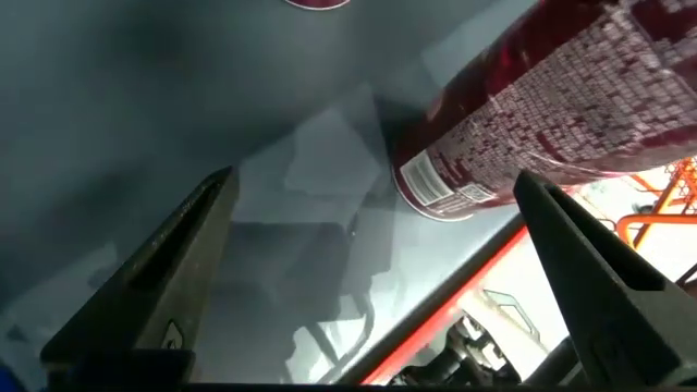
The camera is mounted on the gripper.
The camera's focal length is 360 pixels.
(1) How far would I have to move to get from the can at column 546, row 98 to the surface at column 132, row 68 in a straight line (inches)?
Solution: 8.0 in
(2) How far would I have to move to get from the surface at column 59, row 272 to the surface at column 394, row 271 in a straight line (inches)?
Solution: 6.6 in
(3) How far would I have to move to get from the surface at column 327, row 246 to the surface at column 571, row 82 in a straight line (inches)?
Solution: 5.3 in
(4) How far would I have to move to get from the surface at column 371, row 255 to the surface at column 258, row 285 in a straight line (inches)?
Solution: 2.5 in
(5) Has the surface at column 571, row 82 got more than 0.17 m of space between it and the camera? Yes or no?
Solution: no
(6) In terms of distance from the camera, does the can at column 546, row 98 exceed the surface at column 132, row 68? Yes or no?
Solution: no
